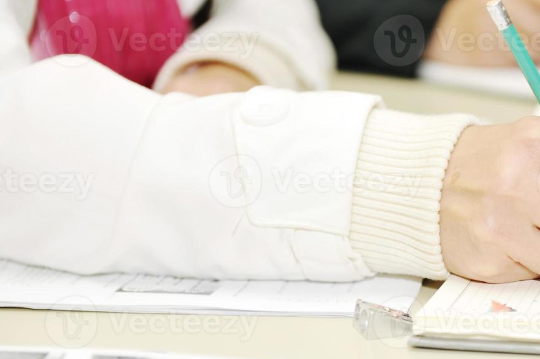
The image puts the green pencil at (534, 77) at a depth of 28 inches.
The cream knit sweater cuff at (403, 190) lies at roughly 27 inches from the camera.
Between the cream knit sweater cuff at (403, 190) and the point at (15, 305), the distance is 8 inches.
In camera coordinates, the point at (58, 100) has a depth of 28 inches.
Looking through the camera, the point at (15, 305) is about 27 inches away.
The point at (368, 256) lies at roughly 27 inches from the camera.
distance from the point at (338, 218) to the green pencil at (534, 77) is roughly 5 inches
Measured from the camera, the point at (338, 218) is 27 inches away.
